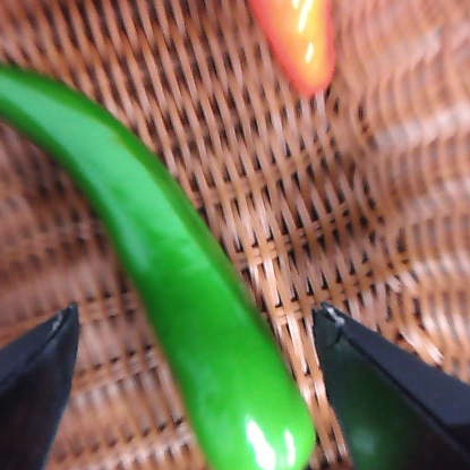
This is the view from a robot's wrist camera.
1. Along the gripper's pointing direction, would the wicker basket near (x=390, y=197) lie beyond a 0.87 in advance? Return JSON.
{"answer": true}
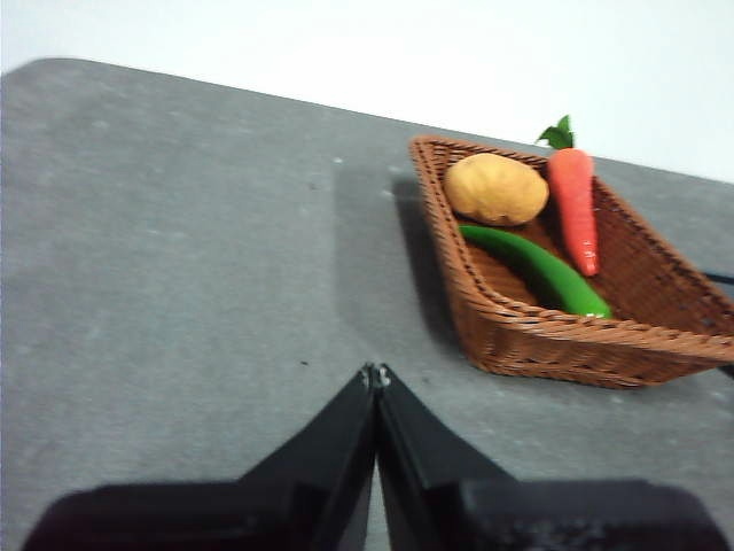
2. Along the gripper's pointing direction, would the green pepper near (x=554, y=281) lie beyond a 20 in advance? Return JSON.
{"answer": false}
